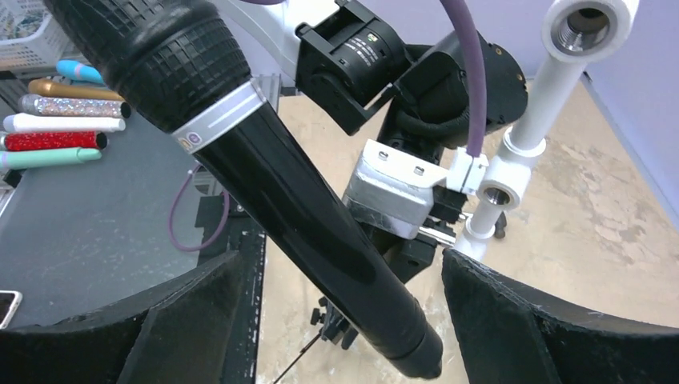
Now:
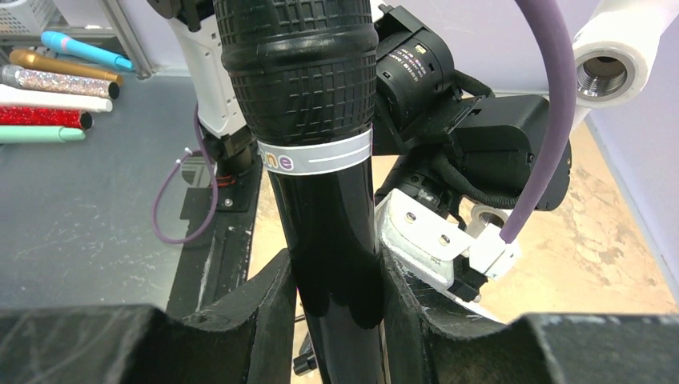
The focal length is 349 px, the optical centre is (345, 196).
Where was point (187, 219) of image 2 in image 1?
[202, 227]
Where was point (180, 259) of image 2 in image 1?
[197, 266]
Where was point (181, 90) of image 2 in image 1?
hidden
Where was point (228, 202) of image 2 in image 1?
[240, 208]
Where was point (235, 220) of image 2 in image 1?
[247, 224]
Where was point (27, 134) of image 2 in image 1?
[48, 158]
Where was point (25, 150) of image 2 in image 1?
[47, 172]
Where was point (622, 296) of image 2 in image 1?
[647, 274]
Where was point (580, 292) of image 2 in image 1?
[603, 272]
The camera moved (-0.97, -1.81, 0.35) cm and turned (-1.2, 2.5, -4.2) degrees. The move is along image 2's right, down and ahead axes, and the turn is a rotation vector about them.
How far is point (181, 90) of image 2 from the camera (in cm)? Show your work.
In image 1: hidden, so can't triangulate
Depth ≈ 77.1 cm
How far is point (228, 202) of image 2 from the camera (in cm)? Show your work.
In image 1: (240, 208)
Lens distortion: small
Without the rotation = (240, 208) rotated by (1.2, -2.5, 4.2) degrees = (223, 192)
Parallax in y = 192 - 202 = -10 px
Pixels from centre = 192 - 196 = -4 px
Depth = (focal length * move down - pixels from centre * move ahead) / parallax = (349 * (-1.81) - (-4) * 0.35) / (-10) = (-631.69 - (-1.4)) / (-10) = -630.29 / (-10) = 63.0 cm
